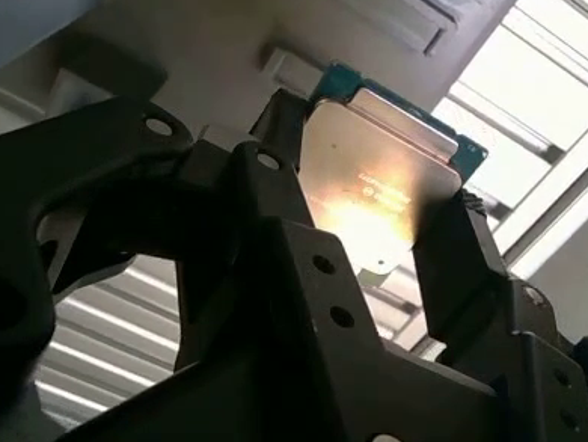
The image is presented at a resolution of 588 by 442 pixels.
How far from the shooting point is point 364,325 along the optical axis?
0.08 meters

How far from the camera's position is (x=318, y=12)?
0.24 meters

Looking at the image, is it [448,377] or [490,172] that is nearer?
[448,377]

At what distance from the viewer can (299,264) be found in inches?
3.30

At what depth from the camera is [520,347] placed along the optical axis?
95mm

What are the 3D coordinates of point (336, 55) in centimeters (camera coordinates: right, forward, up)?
(1.9, 25.2, 7.1)

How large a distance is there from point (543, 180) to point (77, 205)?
0.827 ft

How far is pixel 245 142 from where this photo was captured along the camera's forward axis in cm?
11.6

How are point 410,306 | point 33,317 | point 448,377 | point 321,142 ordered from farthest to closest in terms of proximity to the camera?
point 410,306
point 321,142
point 448,377
point 33,317

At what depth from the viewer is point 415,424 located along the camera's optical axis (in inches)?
2.71

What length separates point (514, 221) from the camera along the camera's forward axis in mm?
300

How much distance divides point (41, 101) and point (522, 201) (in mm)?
236

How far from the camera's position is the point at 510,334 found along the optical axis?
0.332ft

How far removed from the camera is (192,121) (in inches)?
10.89

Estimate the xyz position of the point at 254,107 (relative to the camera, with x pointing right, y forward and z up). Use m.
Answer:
(-0.018, 0.270, 0.051)

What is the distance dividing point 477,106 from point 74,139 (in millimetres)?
215

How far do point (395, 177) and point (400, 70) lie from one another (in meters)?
0.13

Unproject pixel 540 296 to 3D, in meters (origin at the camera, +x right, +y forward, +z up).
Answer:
(0.050, 0.117, -0.015)

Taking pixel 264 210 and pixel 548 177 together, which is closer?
pixel 264 210

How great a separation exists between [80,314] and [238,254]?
294 mm

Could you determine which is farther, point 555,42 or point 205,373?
point 555,42

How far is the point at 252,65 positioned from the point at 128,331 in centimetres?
18.8

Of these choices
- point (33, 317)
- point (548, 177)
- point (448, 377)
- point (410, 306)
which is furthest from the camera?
point (410, 306)
